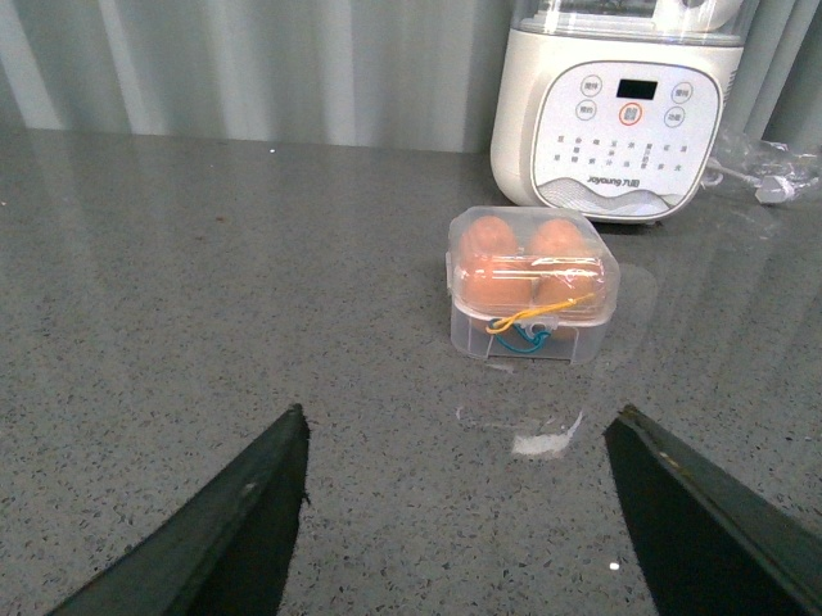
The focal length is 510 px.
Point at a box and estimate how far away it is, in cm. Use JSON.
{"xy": [532, 270], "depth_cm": 29.3}
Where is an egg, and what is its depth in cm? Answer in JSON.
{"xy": [489, 236], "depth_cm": 32.3}
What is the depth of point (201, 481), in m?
0.231
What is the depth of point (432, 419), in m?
0.271
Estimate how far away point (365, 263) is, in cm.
42.0
